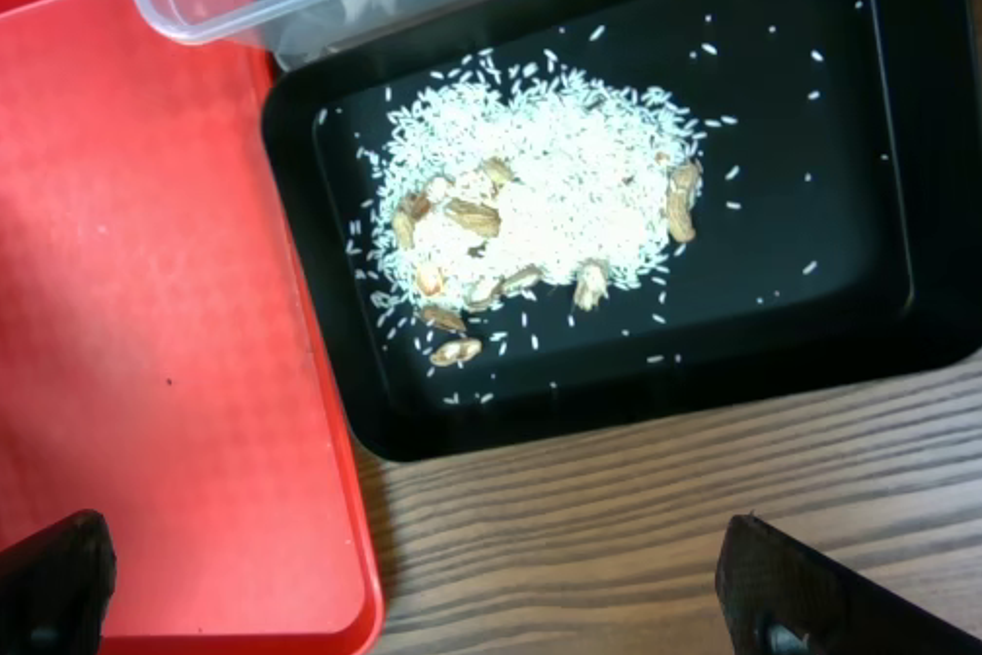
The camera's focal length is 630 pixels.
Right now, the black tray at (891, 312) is 11.2 inches from the gripper tips.
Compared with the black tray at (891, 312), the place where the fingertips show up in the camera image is lower.
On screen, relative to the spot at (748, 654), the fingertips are higher.
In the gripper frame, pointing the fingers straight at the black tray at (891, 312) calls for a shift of 8.3 inches right and 1.8 inches down.
